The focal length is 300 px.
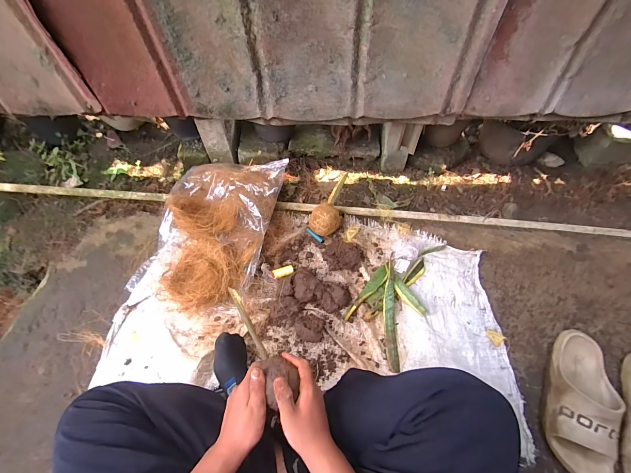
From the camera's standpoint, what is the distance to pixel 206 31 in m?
0.572

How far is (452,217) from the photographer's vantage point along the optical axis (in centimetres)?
88.5

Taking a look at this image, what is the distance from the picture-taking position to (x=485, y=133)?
3.215 ft

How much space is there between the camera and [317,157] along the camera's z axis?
98.4 cm

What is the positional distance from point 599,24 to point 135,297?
3.621 feet

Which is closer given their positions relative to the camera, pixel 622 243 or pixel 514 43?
pixel 514 43

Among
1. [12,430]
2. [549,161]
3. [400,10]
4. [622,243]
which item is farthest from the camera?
[549,161]

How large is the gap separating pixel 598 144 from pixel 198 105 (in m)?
1.094

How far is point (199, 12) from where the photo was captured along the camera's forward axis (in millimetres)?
546

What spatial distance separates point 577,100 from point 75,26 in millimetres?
1033

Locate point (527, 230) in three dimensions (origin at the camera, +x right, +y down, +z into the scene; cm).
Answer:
(61.3, -1.7, 86.8)

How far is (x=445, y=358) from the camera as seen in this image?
2.287 feet

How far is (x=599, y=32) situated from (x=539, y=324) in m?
0.618

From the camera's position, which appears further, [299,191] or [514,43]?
[299,191]

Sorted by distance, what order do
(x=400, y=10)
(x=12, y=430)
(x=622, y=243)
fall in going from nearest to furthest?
(x=400, y=10)
(x=12, y=430)
(x=622, y=243)

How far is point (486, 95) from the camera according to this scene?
2.120 feet

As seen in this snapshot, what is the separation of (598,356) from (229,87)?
1004 mm

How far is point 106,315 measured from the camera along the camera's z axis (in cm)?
73.8

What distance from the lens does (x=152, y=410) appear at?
462mm

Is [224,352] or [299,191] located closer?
[224,352]

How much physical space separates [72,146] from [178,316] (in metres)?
0.713

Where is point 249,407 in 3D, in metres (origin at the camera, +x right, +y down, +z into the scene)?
(-0.096, 0.247, 0.433)

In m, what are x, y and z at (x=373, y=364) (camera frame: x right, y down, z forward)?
(0.133, 0.292, 0.686)
